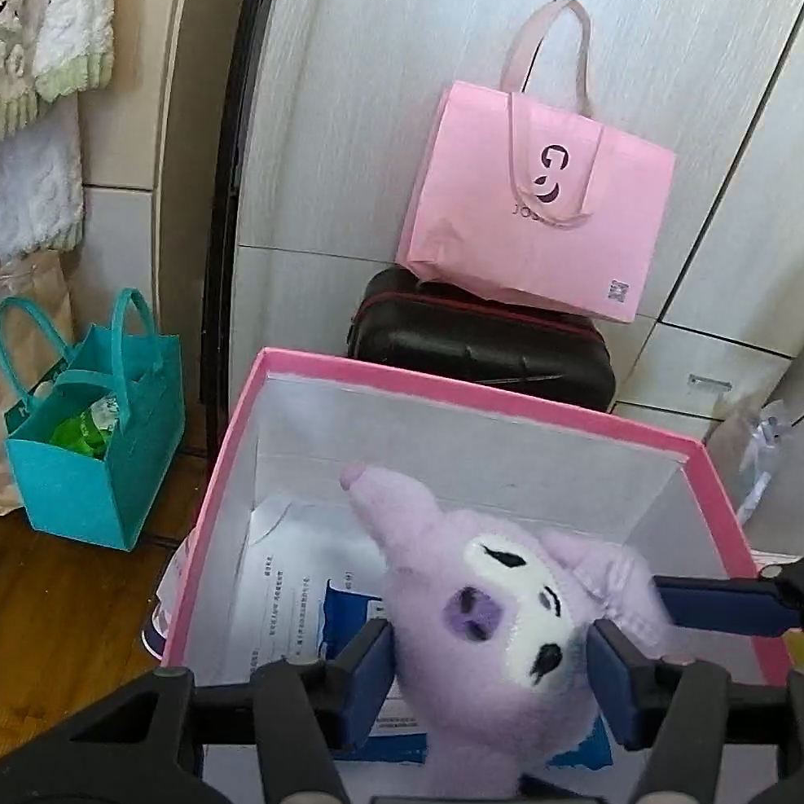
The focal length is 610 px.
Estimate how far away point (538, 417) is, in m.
0.266
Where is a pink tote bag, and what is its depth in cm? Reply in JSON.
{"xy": [534, 203], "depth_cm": 71.2}
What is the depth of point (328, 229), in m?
0.813
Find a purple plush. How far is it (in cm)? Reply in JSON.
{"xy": [494, 607], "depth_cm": 14.5}
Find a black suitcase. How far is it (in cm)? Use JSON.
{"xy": [407, 324], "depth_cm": 74.4}
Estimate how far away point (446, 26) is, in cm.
61.6
